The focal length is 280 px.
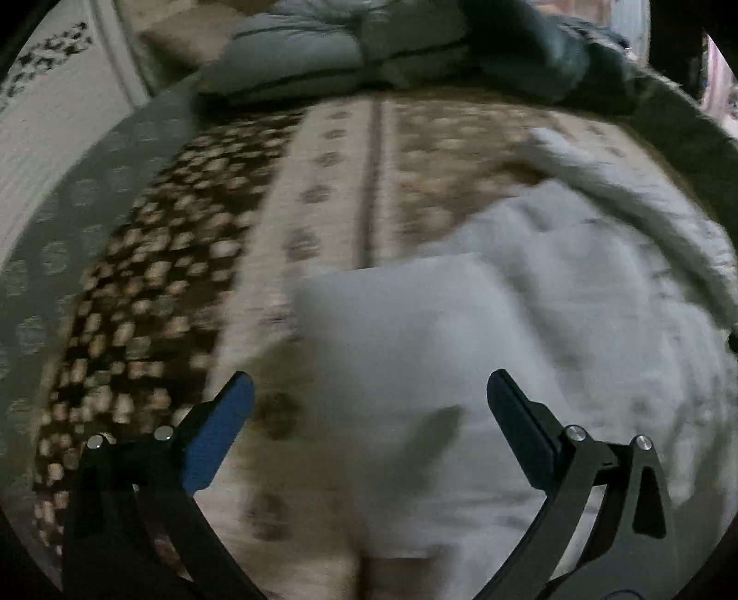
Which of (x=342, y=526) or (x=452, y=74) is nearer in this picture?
(x=342, y=526)

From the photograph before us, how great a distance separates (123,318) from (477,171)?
63.2 cm

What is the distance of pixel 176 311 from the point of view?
34.1cm

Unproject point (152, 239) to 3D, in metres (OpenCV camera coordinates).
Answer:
(-0.427, -0.111, 0.441)

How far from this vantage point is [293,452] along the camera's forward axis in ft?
0.739

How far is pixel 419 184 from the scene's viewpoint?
1.333 feet

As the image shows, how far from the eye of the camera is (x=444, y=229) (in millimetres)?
350

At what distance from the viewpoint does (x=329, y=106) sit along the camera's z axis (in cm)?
63.3

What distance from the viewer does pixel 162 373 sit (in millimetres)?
289

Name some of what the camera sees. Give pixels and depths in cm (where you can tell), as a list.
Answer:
- patterned bedspread (185, 277): 37.5 cm
- white padded garment (531, 323)

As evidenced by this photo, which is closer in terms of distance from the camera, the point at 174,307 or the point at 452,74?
the point at 174,307

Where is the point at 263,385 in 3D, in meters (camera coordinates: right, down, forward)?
(-0.107, 0.092, 0.268)

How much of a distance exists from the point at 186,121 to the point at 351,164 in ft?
2.271

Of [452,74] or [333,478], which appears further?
[452,74]

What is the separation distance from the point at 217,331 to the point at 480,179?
1.404 ft

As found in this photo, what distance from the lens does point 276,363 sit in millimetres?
283

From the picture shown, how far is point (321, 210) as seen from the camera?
401mm

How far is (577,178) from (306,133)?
1.769ft
